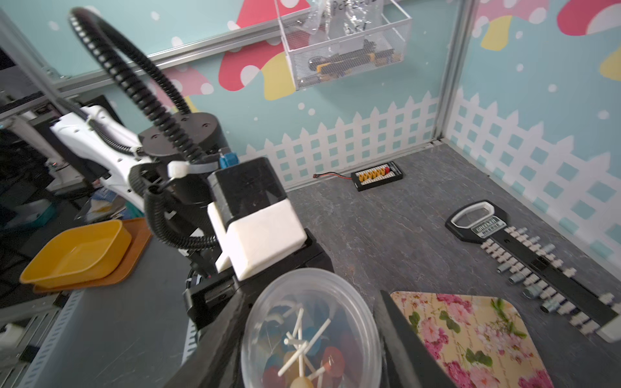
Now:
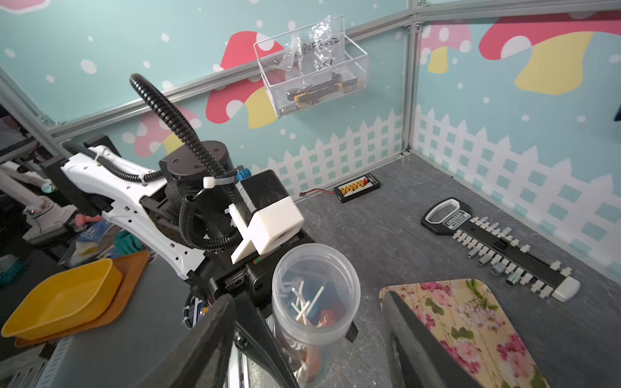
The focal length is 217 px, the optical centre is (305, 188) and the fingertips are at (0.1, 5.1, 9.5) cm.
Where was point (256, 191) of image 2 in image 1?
[238, 189]
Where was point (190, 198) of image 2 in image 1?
[154, 189]
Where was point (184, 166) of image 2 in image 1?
[162, 144]
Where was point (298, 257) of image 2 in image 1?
[292, 286]
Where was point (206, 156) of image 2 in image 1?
[180, 135]
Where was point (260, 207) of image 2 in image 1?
[240, 214]
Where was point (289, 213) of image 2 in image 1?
[283, 228]
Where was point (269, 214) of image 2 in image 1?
[252, 228]
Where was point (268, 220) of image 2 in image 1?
[249, 238]
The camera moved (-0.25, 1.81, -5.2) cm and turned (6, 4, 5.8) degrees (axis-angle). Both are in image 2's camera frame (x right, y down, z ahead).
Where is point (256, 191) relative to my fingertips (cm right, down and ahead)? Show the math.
Match in image 1: (238, 189)
Lens distortion: small
Corrected for the turn = (238, 189) rotated by (-6, -4, -5.8) degrees = (222, 220)
Shift in x = 222 − 256 = -34 px
Pixels from centre = 222 − 305 = -83 px
Depth = (focal length × move right − pixels from centre × move ahead) ÷ shift = (217 × (-0.25) − (-83) × (-5.2)) ÷ (-34) = (-54.25 − 431.6) ÷ (-34) = -485.85 ÷ (-34) = 14.3 cm
Right of the camera = (x − centre x) × depth ÷ focal length = (256 − 305) × 14.3 ÷ 217 = -3.2 cm
Down from the camera = (y − centre y) × depth ÷ focal length = (191 − 188) × 14.3 ÷ 217 = 0.2 cm
From the fingertips = (right, down, depth) − fingertips = (-3.2, 0.2, 14.3) − (0.1, 5.1, 9.5) = (-3.3, -4.9, 4.8) cm
Between the fingers? no
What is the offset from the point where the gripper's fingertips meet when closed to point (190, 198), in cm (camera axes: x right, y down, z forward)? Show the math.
Match in image 1: (154, 189)
Lens distortion: small
Corrected for the turn = (154, 189) rotated by (-6, -4, -5.8) degrees = (131, 230)
Shift in x = 131 − 190 = -59 px
Pixels from centre = 131 − 305 = -174 px
Depth = (focal length × move right − pixels from centre × move ahead) ÷ shift = (217 × (-0.25) − (-174) × (-5.2)) ÷ (-59) = (-54.25 − 904.8) ÷ (-59) = -959.05 ÷ (-59) = 16.3 cm
Right of the camera = (x − centre x) × depth ÷ focal length = (190 − 305) × 16.3 ÷ 217 = -8.6 cm
Down from the camera = (y − centre y) × depth ÷ focal length = (198 − 188) × 16.3 ÷ 217 = 0.8 cm
From the fingertips = (right, down, depth) − fingertips = (-8.6, 0.8, 16.3) − (0.1, 5.1, 9.5) = (-8.7, -4.3, 6.8) cm
Between the fingers? no
